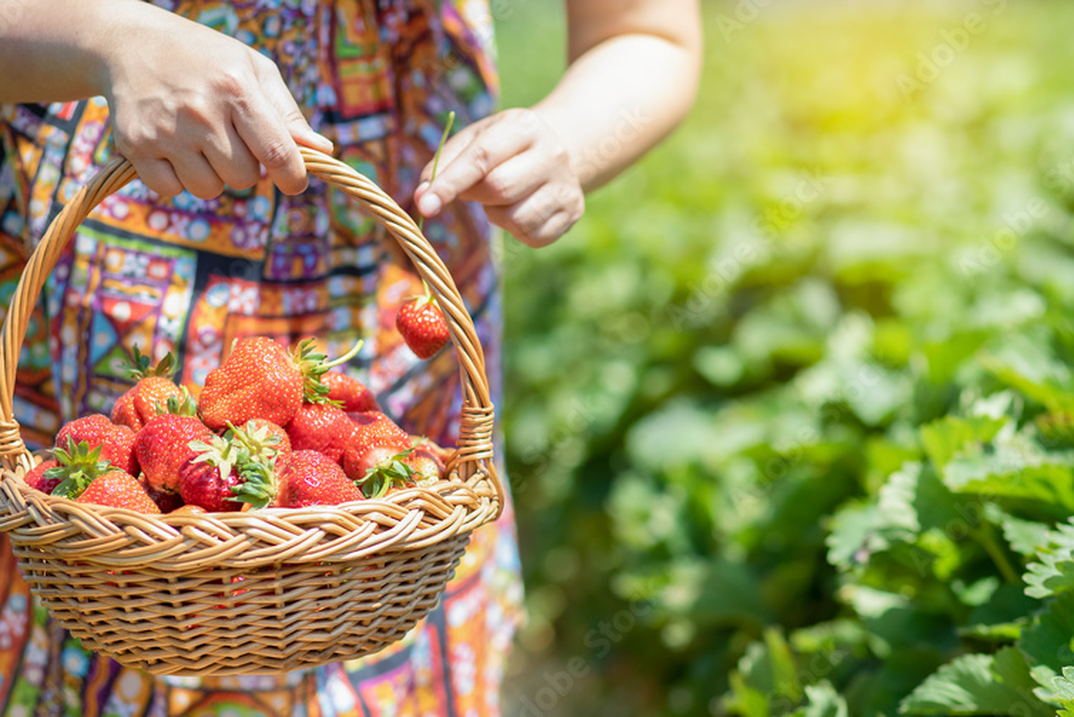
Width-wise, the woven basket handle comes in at 237 mm.
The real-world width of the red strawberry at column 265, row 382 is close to 48 mm.
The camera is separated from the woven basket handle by 698 mm.
